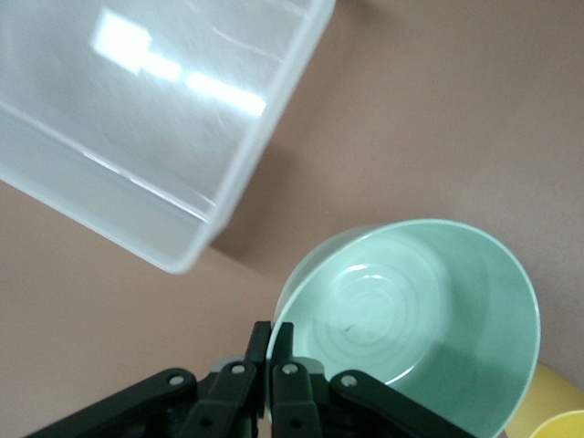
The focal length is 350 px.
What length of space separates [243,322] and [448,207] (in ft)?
0.725

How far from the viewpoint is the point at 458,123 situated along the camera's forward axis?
297 millimetres

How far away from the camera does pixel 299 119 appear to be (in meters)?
0.309

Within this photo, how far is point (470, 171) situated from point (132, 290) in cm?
33.9

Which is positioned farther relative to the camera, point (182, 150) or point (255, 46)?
point (182, 150)

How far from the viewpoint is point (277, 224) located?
1.076 ft

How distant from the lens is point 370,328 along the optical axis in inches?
7.36

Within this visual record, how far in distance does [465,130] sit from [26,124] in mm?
403

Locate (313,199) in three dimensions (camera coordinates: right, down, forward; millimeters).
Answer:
(17, -21, 320)

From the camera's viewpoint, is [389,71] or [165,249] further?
[389,71]

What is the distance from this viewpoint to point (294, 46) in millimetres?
291

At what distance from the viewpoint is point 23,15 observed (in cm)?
31.6

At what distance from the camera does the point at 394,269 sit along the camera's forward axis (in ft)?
0.590

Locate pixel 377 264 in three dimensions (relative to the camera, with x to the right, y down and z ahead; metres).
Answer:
(0.042, 0.021, 0.178)

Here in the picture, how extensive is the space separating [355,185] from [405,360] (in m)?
0.165

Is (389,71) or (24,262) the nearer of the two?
(389,71)

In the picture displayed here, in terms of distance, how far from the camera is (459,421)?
6.36 inches

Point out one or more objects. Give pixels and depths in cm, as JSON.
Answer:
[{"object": "bowl", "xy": [411, 311], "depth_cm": 18.5}, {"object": "tub", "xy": [138, 137], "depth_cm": 32.6}]
